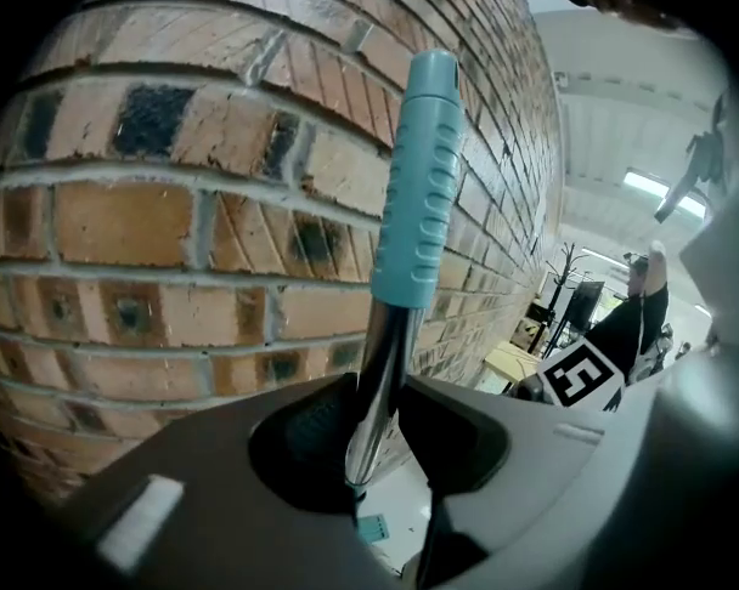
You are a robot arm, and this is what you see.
The point at column 240, row 237 is how far from the camera in cm? -> 10.3 cm
Is the distance from the camera to the point at column 325, row 123 smaller than the distance from the camera to the point at column 226, row 329? -> yes
Measure the point at column 325, row 123 to the point at column 240, row 237, straight line. Answer in cm. -> 10.0 cm
